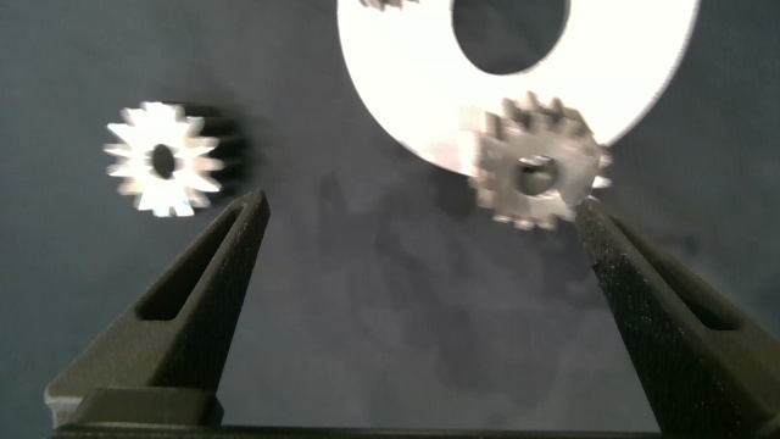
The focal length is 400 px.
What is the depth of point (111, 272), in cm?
22.3
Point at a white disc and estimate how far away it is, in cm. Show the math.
Position in the image: (607, 66)
Edge pixels: (356, 87), (664, 87)
Size in pixels = 664 − 356 = 308 px
Physical size ≈ 13.0 cm
Distance = focal length × physical size / size in pixels = 400 × 13.0 / 308 = 16.9 cm
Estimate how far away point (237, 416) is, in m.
0.239
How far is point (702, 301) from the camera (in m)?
0.083
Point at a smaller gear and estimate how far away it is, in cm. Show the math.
Position in the image: (540, 160)
Edge pixels: (478, 203), (585, 126)
Size in pixels = √((585 − 478)² + (203 − 126)²) = 132 px
Physical size ≈ 4.7 cm
Distance = focal length × physical size / size in pixels = 400 × 4.7 / 132 = 14.2 cm
